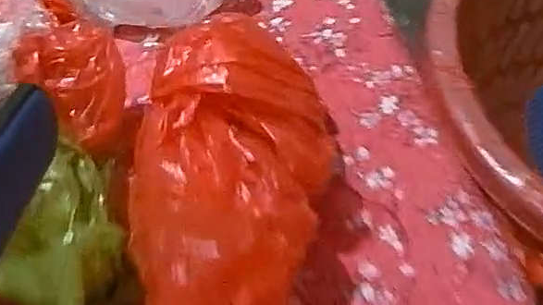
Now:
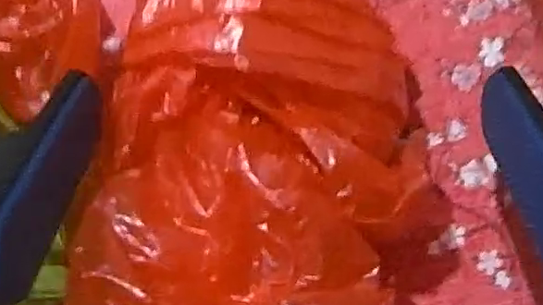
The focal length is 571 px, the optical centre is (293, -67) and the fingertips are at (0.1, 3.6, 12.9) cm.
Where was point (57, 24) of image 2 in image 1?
[100, 81]
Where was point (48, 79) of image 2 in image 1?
[91, 118]
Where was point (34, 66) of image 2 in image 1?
[83, 109]
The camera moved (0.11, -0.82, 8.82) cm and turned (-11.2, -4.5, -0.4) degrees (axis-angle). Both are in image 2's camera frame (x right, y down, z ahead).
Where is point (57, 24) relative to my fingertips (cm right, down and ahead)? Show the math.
Match in image 1: (100, 81)
Lens distortion: noticeable, but triangulation still works here
With the camera's turn undone = (100, 81) rotated by (11.2, 4.5, 0.4) degrees = (153, -37)
Parallax in x = 153 - 57 = 96 px
Pixels from centre = 153 - 293 = -140 px
Depth = (focal length * move right - pixels from centre * move ahead) / parallax = (571 * 0.11 - (-140) * 8.82) / 96 = (62.81 - (-1234.8)) / 96 = 1297.61 / 96 = 13.5 cm
Right of the camera ≈ -5.9 cm
Down from the camera ≈ 2.3 cm
Offset = (right, down, depth) - fingertips = (-5.9, 2.3, 13.5) - (0.1, 3.6, 12.9) = (-6.0, -1.3, 0.6) cm
Between the fingers? no
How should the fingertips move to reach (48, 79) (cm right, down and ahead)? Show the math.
Match in image 1: (91, 118)
Lens distortion: noticeable, but triangulation still works here
With the camera's turn undone = (91, 118) rotated by (11.2, 4.5, 0.4) degrees = (147, -3)
Parallax in x = 147 - 48 = 99 px
Pixels from centre = 147 - 293 = -146 px
Depth = (focal length * move right - pixels from centre * move ahead) / parallax = (571 * 0.11 - (-146) * 8.82) / 99 = (62.81 - (-1287.72)) / 99 = 1350.53 / 99 = 13.6 cm
Right of the camera ≈ -6.4 cm
Down from the camera ≈ 3.8 cm
Offset = (right, down, depth) - fingertips = (-6.4, 3.8, 13.6) - (0.1, 3.6, 12.9) = (-6.5, 0.2, 0.7) cm
Between the fingers? no
